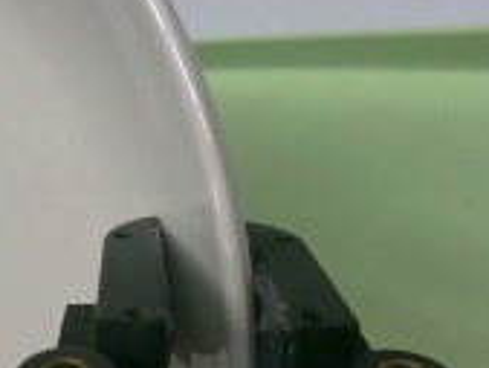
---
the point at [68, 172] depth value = 13cm.
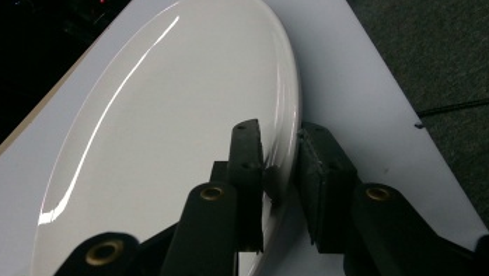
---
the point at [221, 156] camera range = 15cm.
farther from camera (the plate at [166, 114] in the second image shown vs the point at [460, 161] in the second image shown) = The point at [460, 161] in the second image shown.
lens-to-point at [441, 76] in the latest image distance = 77cm.
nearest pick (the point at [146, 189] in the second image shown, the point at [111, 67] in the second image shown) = The point at [146, 189] in the second image shown.
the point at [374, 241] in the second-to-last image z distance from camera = 19cm.
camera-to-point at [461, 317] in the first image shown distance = 17cm.
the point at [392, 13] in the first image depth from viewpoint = 26cm.
